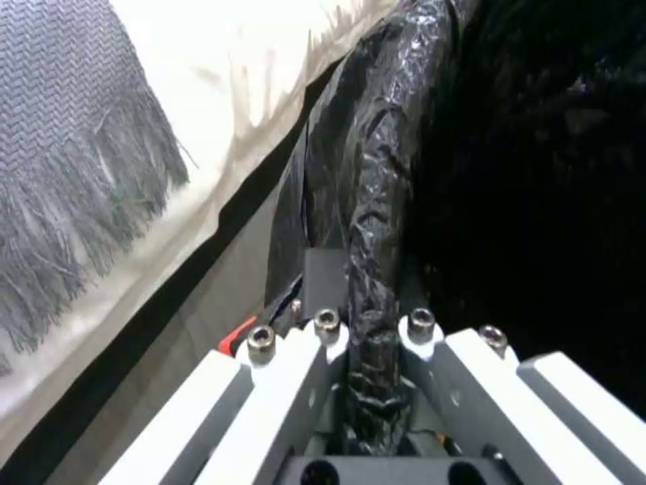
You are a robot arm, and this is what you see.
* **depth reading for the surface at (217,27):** 0.45 metres
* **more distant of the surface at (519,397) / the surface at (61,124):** The surface at (61,124)
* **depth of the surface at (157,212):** 0.39 metres
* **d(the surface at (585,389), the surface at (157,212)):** 0.41 metres
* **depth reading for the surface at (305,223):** 0.15 metres
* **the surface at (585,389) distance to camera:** 0.07 metres
